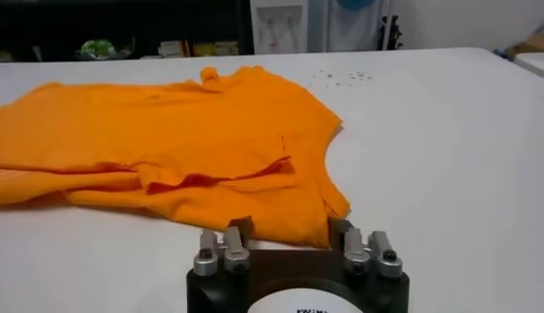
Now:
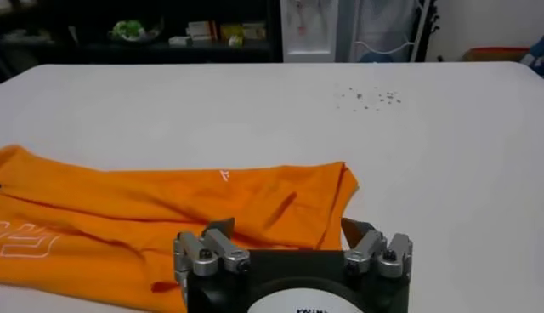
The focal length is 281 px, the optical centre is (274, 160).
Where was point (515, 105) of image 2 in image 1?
[481, 77]
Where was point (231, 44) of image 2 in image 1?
hidden
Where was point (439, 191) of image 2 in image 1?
[419, 146]
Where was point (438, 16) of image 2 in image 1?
[400, 33]
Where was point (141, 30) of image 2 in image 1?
[111, 49]
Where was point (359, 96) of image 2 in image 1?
[329, 76]
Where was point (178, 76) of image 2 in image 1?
[143, 68]
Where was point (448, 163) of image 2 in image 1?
[424, 123]
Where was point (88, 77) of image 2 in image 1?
[43, 71]
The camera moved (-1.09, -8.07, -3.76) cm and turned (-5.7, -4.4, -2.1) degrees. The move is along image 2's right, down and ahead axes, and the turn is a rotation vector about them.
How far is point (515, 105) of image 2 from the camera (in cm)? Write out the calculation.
Same point in image 1: (481, 77)
Lens distortion: small
Corrected for the turn = (481, 77) rotated by (5.7, 4.4, 2.1) degrees = (529, 48)
Parallax in y = 48 - 105 = -57 px
Pixels from centre = 48 - 160 = -112 px
Depth = (focal length · move down - pixels from centre · move ahead) / parallax = (281 · (-8.07) - (-112) · (-3.76)) / (-57) = (-2267.67 - 421.12) / (-57) = -2688.79 / (-57) = 47.2 cm
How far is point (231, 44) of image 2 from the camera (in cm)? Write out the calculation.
Same point in image 1: hidden, so can't triangulate
Estimated depth ≈ 174.2 cm
